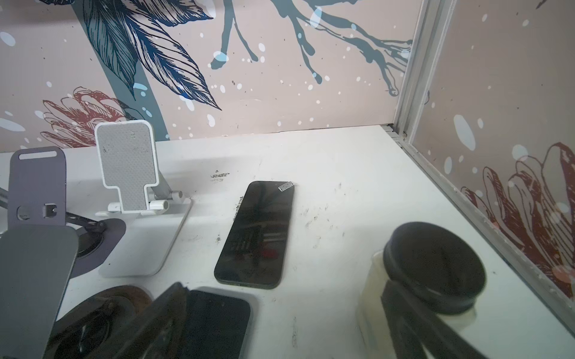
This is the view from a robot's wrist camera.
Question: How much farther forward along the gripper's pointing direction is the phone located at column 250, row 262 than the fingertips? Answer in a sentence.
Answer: Projected onto the approach axis, the distance from the fingertips to the phone located at column 250, row 262 comes to 3.6 inches.

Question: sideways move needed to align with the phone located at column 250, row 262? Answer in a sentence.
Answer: Taken left-right from the claw, the phone located at column 250, row 262 is located 1.5 inches left.

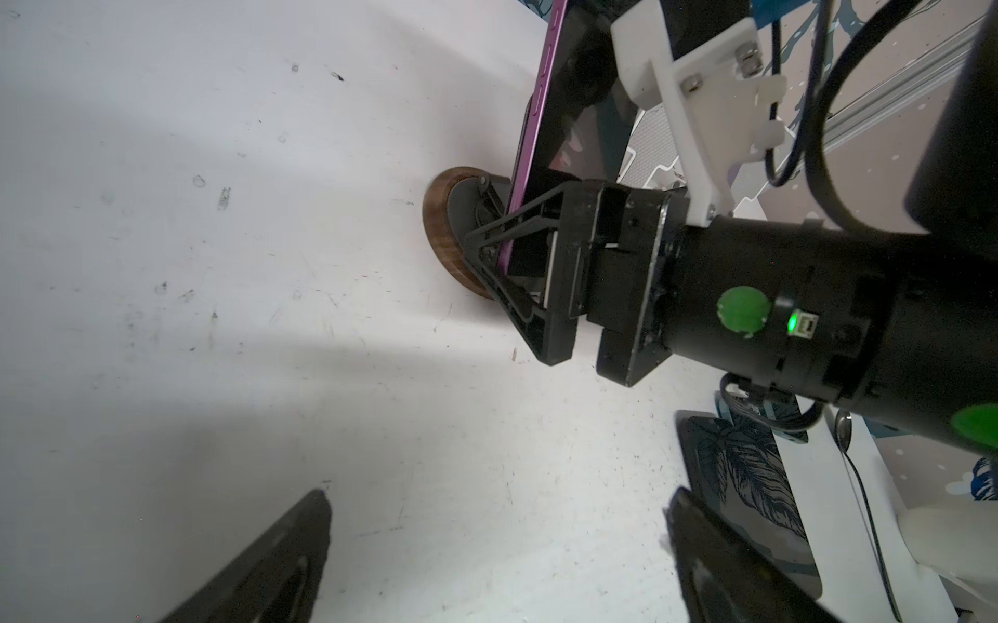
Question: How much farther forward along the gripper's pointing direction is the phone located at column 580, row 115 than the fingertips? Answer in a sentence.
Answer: Projected onto the approach axis, the distance from the fingertips to the phone located at column 580, row 115 comes to 4.9 inches.

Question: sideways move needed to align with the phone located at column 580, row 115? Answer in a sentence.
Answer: Taken left-right from the claw, the phone located at column 580, row 115 is located 1.6 inches right.

